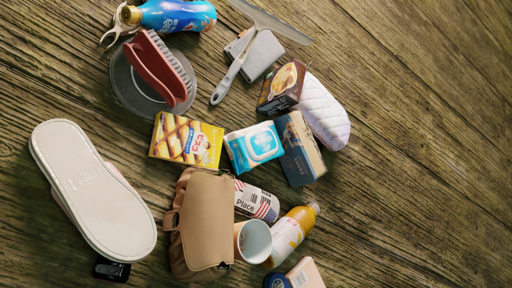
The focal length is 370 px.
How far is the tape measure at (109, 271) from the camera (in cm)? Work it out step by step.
Edges: (94, 266), (129, 275)
Actual size across the view ≈ 5.9 cm
Size in the image = sqrt((129 - 94)^2 + (275 - 266)^2) = 36 px
Distance = focal length * actual size / size in the image = 370 * 5.9 / 36 = 60.6 cm
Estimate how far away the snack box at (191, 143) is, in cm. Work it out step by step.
Edges: (152, 133), (221, 148)
Actual size across the view ≈ 14.0 cm
Size in the image = sqrt((221 - 152)^2 + (148 - 133)^2) = 71 px
Distance = focal length * actual size / size in the image = 370 * 14.0 / 71 = 73.0 cm
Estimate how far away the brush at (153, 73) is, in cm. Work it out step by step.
Edges: (135, 36), (185, 101)
Actual size across the view ≈ 15.4 cm
Size in the image = sqrt((185 - 135)^2 + (101 - 36)^2) = 82 px
Distance = focal length * actual size / size in the image = 370 * 15.4 / 82 = 69.5 cm
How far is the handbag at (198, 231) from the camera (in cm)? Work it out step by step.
Edges: (198, 166), (197, 282)
Actual size across the view ≈ 20.5 cm
Size in the image = sqrt((198 - 197)^2 + (282 - 166)^2) = 116 px
Distance = focal length * actual size / size in the image = 370 * 20.5 / 116 = 65.4 cm
